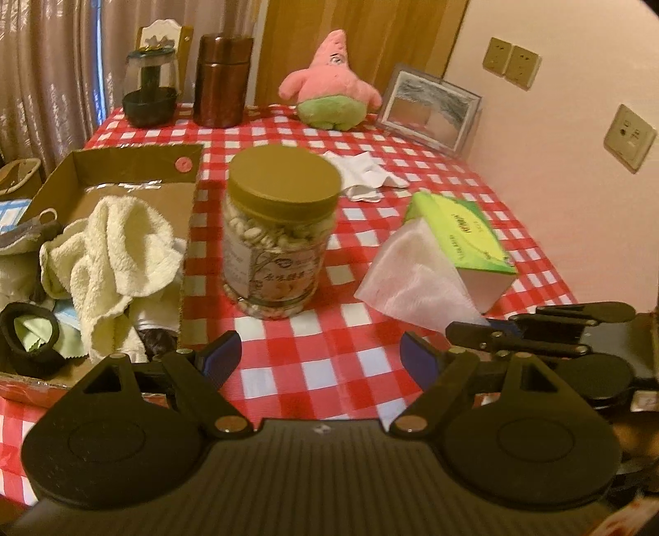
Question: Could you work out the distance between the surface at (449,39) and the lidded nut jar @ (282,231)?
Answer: approximately 778 mm

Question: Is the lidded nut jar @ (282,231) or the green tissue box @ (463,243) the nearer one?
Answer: the lidded nut jar

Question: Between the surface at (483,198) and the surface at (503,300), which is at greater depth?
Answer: the surface at (483,198)

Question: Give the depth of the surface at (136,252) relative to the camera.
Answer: approximately 206 mm

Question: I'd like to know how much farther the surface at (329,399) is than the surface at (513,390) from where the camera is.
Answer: approximately 171 mm

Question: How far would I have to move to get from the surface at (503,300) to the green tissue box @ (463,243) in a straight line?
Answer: approximately 141 mm

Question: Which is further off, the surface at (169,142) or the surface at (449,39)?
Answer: the surface at (449,39)

